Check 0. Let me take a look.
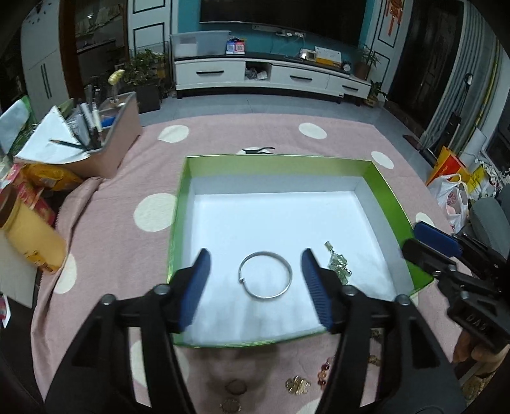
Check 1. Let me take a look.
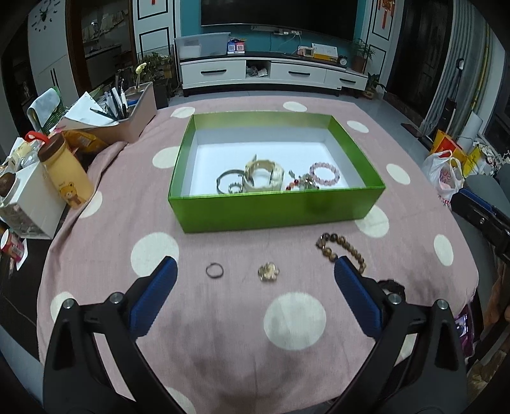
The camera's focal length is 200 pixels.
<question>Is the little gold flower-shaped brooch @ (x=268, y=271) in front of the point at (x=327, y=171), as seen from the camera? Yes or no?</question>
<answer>Yes.</answer>
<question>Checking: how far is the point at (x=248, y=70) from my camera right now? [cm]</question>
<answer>156.6</answer>
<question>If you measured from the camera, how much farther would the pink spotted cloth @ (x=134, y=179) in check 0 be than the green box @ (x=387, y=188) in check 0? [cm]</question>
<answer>5.8</answer>
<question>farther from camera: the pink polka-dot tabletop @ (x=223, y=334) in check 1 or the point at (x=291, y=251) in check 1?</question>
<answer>point at (x=291, y=251) in check 1</answer>
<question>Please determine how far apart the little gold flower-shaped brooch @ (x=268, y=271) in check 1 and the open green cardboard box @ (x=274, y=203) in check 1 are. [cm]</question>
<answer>7.7</answer>
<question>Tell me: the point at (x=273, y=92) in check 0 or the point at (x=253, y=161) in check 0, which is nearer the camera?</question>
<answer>point at (x=253, y=161) in check 0</answer>
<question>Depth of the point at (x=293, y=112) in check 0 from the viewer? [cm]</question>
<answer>147.6</answer>
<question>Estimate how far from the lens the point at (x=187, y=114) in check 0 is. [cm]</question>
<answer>131.6</answer>
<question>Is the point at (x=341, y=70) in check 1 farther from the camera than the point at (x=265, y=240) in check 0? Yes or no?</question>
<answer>Yes.</answer>
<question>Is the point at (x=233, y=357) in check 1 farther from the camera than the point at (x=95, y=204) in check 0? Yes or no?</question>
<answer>No.</answer>
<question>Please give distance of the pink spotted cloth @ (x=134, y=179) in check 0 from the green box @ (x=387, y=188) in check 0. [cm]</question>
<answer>40.2</answer>
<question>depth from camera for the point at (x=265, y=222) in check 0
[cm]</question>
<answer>26.1</answer>
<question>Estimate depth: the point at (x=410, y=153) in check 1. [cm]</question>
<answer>128.1</answer>
